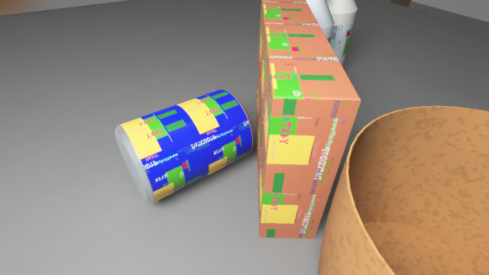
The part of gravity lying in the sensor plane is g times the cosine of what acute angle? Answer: 40 deg
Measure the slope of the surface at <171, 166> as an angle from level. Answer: 68 deg
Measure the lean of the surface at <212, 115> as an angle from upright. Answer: 64 deg
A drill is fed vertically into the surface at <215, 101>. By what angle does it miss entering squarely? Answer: 4 deg
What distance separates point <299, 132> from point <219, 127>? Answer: 10 cm
